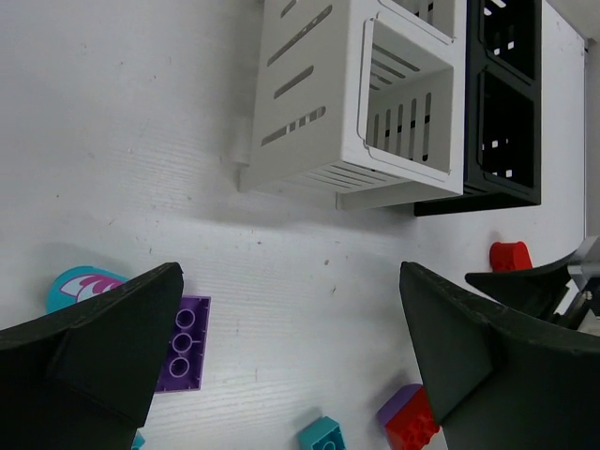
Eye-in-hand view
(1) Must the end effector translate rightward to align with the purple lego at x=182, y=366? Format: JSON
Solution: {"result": false}
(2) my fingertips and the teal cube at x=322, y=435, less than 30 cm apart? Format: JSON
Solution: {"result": true}
